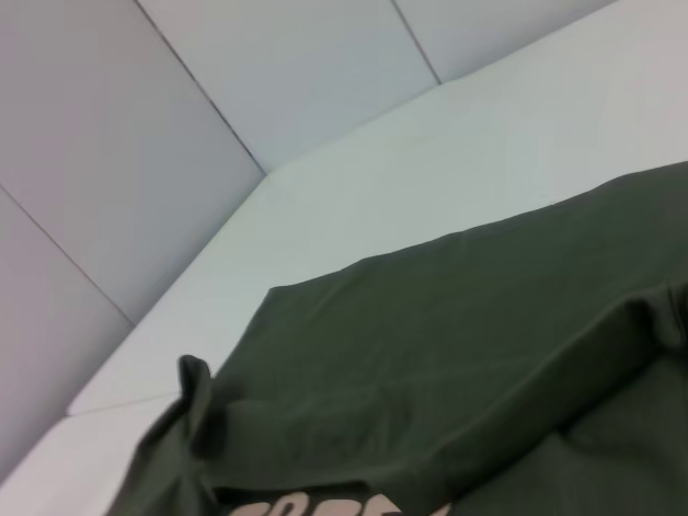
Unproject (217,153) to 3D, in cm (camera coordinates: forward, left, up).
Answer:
(118.3, 22.5, 18.5)

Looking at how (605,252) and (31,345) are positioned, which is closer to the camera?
(605,252)

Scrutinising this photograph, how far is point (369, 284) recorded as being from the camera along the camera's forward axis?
0.60 m

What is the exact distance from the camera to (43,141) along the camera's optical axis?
967 mm

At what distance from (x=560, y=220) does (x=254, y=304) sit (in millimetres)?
376

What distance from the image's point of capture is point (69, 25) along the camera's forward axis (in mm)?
1031

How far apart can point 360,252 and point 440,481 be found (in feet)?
1.19

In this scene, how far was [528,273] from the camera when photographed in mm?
461

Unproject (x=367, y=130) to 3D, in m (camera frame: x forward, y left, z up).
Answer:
(1.048, -0.037, 0.201)

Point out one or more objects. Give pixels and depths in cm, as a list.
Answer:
- grey wall panels (136, 137): 107.5 cm

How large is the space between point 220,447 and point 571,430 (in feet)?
0.97

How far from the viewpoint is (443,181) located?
69.4cm

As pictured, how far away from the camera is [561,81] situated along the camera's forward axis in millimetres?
718

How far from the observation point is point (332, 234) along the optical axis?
2.544 ft

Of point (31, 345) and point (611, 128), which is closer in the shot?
point (611, 128)

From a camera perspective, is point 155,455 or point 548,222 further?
point 155,455

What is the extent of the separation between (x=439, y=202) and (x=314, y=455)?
1.003ft

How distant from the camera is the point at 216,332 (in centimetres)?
75.4
